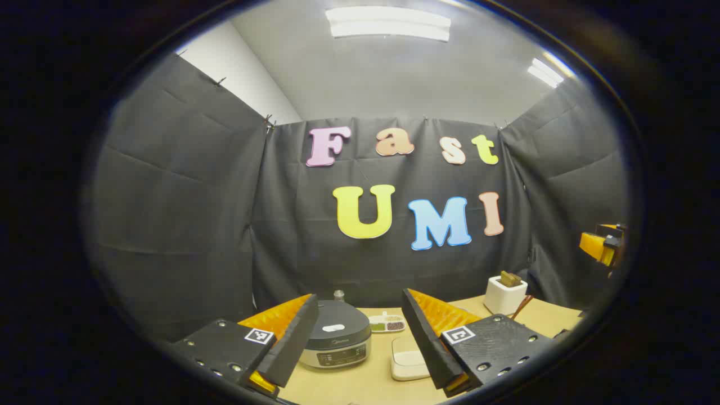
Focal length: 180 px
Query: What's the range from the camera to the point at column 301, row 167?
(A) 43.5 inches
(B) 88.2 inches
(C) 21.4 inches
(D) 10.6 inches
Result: A
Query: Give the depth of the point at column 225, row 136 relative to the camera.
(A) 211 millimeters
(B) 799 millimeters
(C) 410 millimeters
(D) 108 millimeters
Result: B
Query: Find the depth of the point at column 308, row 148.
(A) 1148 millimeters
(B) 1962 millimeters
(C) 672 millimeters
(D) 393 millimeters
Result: A
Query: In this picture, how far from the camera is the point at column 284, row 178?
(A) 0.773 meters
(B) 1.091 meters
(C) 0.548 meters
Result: B
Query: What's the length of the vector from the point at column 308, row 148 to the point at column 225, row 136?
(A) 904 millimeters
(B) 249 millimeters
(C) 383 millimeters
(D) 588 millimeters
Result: D
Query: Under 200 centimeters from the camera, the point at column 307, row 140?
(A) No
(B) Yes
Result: B
